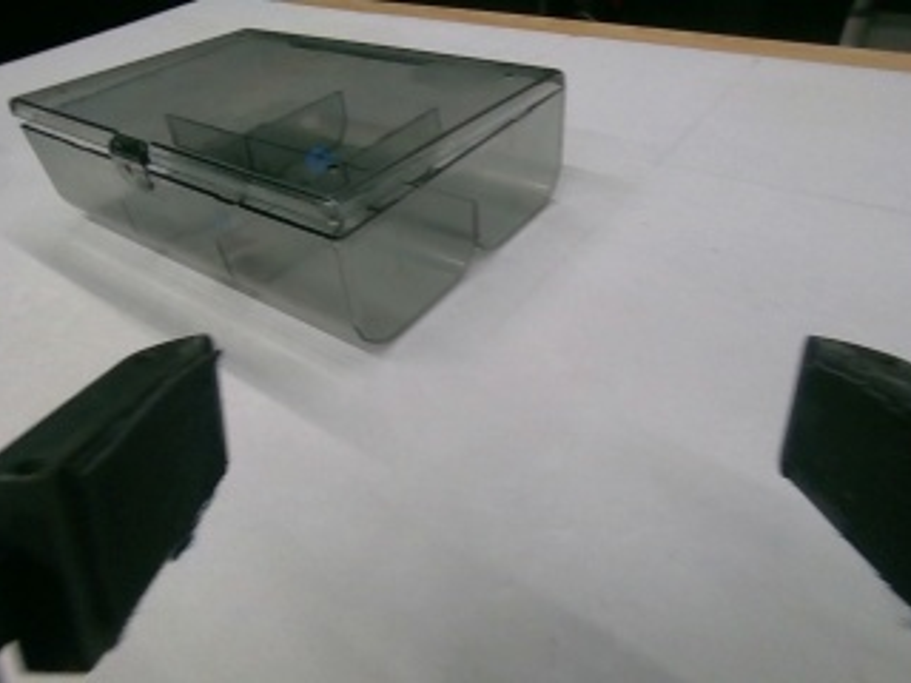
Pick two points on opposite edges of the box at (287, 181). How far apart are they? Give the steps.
Actual size ≈ 20.1 cm
Edge pixels: (32, 147), (534, 215)
Size in the image = sqrt((534 - 32)^2 + (215 - 147)^2) = 507 px
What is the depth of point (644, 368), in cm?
17.8
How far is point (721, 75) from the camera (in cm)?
33.9
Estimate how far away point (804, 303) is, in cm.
19.3
